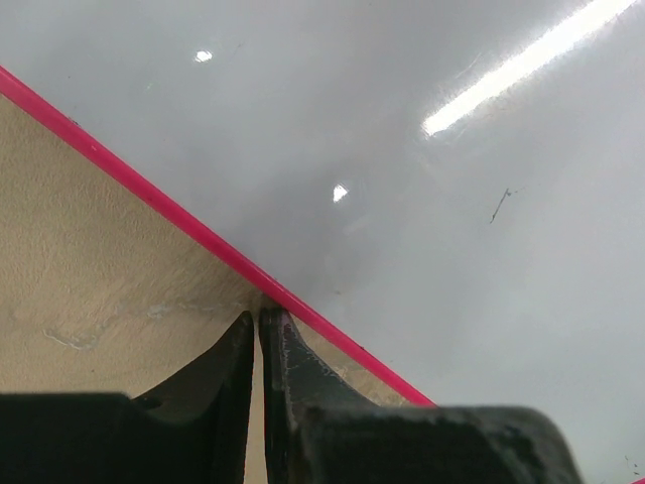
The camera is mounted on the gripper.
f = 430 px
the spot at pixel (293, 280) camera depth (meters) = 0.14
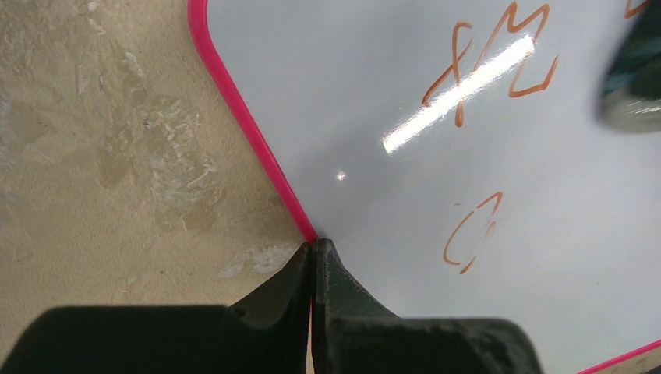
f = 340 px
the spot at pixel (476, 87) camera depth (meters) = 0.13
